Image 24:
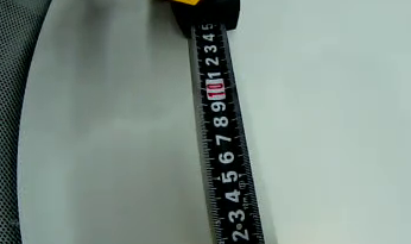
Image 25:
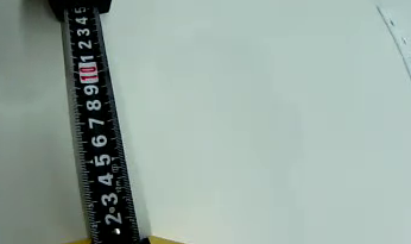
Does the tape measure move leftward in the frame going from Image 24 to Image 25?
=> yes
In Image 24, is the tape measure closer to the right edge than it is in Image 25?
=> yes
